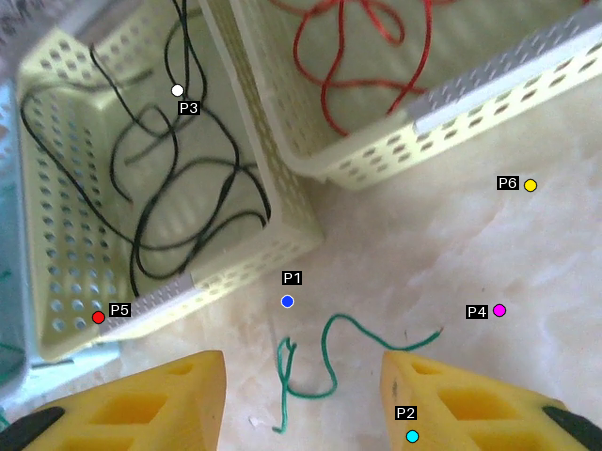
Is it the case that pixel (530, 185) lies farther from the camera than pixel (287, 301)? No
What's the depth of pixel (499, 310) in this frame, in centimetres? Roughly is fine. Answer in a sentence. In this image, the depth of pixel (499, 310) is roughly 21 cm.
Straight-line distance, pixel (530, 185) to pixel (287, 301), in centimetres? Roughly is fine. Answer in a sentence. Between pixel (530, 185) and pixel (287, 301), the distance is 17 cm.
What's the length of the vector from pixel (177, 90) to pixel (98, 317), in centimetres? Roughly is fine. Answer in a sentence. The straight-line distance between pixel (177, 90) and pixel (98, 317) is 22 cm.
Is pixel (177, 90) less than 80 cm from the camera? Yes
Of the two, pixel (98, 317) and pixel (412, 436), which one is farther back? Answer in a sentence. Of the two, pixel (98, 317) and pixel (412, 436), the farther is pixel (98, 317).
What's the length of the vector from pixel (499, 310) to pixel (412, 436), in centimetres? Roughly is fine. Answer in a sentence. Taking depth into account, pixel (499, 310) and pixel (412, 436) are 17 cm apart.
